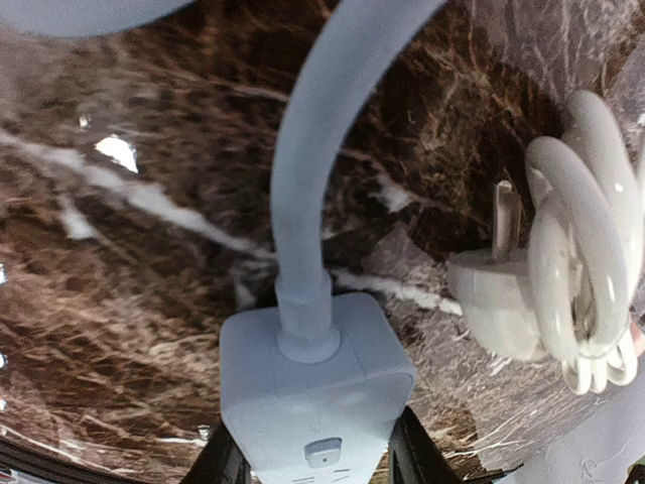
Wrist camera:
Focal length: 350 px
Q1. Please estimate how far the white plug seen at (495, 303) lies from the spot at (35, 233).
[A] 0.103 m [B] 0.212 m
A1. A

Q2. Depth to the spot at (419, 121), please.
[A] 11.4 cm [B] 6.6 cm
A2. B

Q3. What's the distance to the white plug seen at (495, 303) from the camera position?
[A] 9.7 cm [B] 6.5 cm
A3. B

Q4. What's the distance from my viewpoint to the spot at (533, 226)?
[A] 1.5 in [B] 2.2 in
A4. B

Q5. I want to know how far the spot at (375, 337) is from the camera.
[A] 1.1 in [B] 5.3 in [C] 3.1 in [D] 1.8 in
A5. C

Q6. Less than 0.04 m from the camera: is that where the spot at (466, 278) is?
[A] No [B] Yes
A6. A

